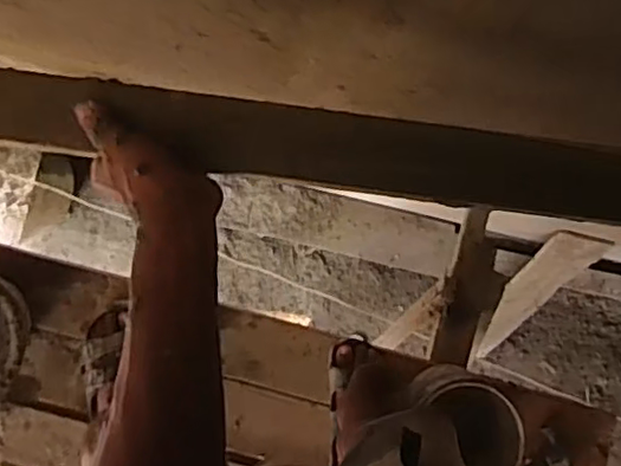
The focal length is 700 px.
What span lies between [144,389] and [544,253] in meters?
1.974

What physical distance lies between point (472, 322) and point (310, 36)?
90.3 cm

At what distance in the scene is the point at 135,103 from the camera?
0.527m

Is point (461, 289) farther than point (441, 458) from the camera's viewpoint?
Yes

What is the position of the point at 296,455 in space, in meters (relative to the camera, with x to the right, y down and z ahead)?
(-0.019, 0.389, 1.299)

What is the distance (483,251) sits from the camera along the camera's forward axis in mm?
1368

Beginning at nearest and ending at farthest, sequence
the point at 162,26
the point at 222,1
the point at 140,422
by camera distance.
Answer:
the point at 140,422 → the point at 222,1 → the point at 162,26

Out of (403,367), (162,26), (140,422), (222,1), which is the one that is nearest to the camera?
(140,422)

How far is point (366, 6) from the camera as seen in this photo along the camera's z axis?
0.487m

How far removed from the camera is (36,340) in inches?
51.57

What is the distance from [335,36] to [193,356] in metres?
0.287

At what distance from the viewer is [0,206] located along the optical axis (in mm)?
2488

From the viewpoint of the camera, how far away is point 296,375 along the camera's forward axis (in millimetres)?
1293

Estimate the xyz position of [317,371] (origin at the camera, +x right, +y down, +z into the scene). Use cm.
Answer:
(1.8, 24.5, 129.3)

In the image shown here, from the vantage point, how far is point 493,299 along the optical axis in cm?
139.0

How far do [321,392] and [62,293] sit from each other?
0.499m

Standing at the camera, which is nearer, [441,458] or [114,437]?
[114,437]

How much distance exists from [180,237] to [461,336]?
98.5 centimetres

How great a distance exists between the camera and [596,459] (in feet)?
4.249

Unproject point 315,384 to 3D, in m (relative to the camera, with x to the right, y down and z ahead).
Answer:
(0.014, 0.267, 1.292)

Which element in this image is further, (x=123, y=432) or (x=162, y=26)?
(x=162, y=26)

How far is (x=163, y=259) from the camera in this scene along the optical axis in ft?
1.583

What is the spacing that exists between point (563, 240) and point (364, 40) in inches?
70.04
